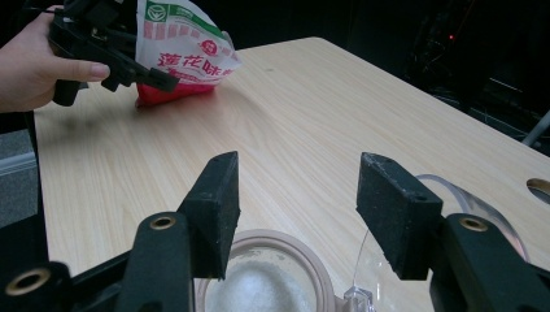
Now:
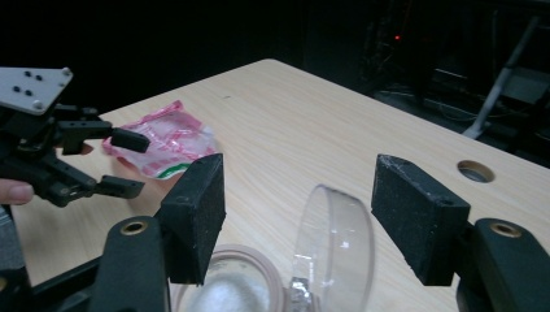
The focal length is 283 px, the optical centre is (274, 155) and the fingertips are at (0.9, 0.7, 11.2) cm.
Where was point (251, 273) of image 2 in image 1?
[287, 266]
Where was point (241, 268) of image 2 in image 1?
[276, 258]
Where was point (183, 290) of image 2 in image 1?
[207, 281]
